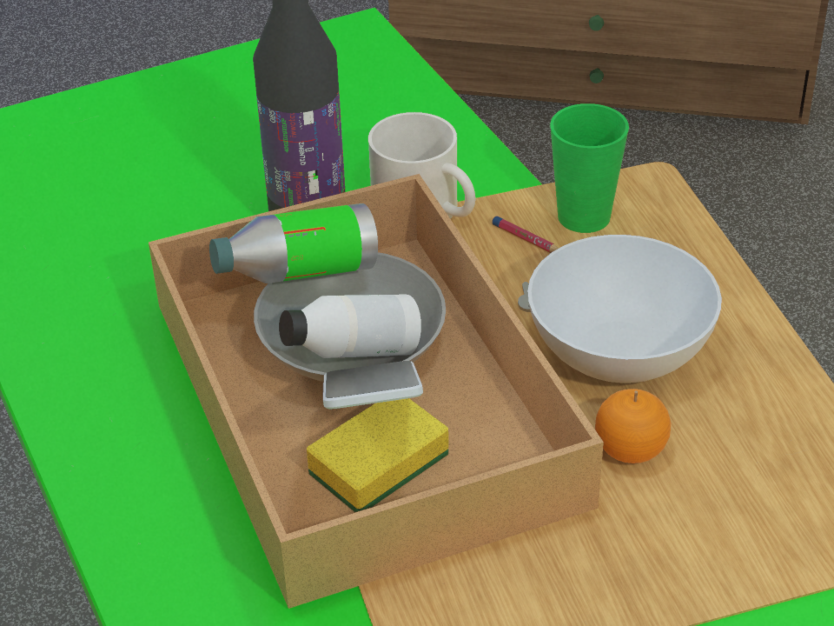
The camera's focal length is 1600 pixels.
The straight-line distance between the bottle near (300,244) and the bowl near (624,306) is 0.3 m.
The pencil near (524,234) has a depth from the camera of 1.5 m.
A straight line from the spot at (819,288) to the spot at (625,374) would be 1.5 m long.
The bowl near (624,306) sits 1.4 m from the camera.
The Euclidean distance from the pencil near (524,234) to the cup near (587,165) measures 0.1 m.
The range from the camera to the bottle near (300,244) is 1.4 m.
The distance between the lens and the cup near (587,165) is 1.5 m.
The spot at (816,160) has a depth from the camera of 3.0 m.
